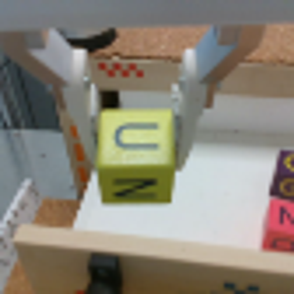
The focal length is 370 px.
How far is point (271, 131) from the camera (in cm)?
45.5
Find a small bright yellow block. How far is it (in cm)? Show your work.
Location: (134, 159)
Opposite edges: (99, 155), (173, 155)
Size in the image = 173 - 99 = 74 px
True size ≈ 3.8 cm
Distance from the camera = focal length × true size / size in the image = 370 × 3.8 / 74 = 19.0 cm
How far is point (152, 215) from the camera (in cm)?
36.7
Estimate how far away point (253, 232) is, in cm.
35.0
